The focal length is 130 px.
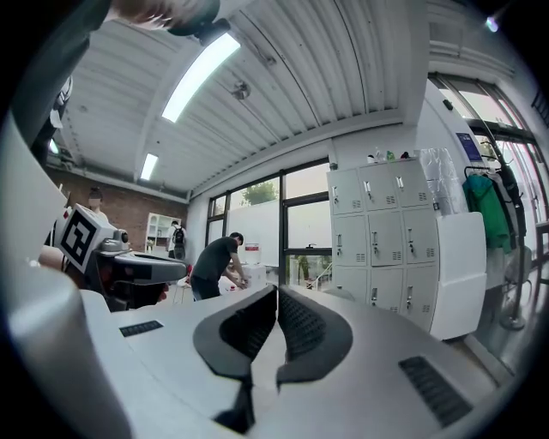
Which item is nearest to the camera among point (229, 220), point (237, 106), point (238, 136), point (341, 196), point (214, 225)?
point (341, 196)

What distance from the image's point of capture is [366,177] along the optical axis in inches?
40.50

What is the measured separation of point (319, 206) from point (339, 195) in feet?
2.87

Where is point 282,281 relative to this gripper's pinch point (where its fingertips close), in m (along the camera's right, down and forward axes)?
(0.112, 1.028, 2.005)

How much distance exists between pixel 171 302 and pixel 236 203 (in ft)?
8.41

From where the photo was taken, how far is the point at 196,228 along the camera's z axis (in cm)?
356.3

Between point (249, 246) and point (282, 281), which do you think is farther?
point (282, 281)

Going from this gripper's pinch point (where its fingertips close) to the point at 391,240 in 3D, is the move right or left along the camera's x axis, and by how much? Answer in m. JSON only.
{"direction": "right", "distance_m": 0.927}

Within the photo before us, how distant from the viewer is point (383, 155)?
3.369 ft

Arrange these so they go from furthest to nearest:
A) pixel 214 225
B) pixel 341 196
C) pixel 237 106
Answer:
1. pixel 214 225
2. pixel 237 106
3. pixel 341 196

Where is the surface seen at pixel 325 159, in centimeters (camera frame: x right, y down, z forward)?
(87.5, -105.8, 212.7)

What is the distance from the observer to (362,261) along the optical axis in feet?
3.06

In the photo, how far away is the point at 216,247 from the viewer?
1392 millimetres

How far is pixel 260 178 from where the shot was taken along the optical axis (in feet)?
9.55

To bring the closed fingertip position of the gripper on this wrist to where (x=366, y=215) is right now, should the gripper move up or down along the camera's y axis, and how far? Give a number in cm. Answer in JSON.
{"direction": "up", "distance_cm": 8.2}

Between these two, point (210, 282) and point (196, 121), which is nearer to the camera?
point (210, 282)

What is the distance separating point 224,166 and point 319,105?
241.8 centimetres

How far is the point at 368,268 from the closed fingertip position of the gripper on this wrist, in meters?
1.15

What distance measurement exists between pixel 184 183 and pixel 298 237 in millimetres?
3894

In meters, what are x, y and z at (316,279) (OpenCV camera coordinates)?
(0.626, 0.953, 1.906)

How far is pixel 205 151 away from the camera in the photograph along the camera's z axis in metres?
2.32

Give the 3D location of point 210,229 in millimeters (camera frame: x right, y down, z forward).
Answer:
(-1993, 313, 3677)

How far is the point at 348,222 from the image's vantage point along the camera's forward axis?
3.473ft

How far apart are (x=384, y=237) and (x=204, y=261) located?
5.710 feet

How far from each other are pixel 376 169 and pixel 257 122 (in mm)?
1813

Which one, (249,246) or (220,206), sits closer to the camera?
(249,246)

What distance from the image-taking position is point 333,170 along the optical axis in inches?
51.35
